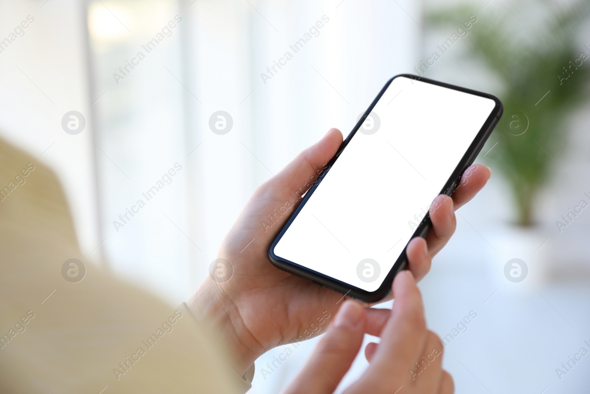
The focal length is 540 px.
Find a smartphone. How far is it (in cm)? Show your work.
Position in the image: (385, 186)
Edges: (307, 278), (465, 88)
Apparent size = sqrt((465 - 307)^2 + (278 - 88)^2) = 247 px
True size ≈ 13.5 cm
Distance = focal length * true size / apparent size = 540 * 13.5 / 247 = 29.5 cm
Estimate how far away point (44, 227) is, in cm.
11.6
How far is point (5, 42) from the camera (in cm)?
40.8
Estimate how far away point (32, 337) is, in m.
0.116
